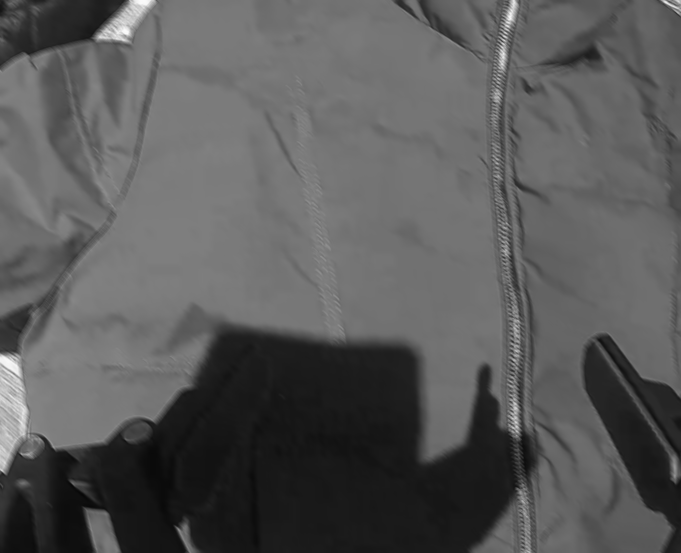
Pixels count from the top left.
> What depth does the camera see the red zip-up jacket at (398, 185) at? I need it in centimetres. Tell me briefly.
It's about 21.2 cm away.
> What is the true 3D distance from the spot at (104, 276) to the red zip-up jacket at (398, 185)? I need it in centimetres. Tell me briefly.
roughly 16.1 cm
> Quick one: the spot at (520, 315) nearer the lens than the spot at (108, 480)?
no
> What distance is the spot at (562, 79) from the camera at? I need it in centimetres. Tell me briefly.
The depth is 22.5 cm.
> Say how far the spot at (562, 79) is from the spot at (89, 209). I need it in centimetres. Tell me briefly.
That's roughly 29.1 cm.
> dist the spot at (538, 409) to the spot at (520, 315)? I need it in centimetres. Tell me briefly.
Looks like 4.7 cm.
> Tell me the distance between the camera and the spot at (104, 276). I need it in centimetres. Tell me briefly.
Depth: 20.2 cm.
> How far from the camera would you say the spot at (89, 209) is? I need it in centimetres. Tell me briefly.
It's 20.6 cm away.
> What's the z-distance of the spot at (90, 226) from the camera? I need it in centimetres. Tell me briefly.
20.5 cm from the camera.
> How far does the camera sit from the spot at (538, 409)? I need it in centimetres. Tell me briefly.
About 18.4 cm from the camera.
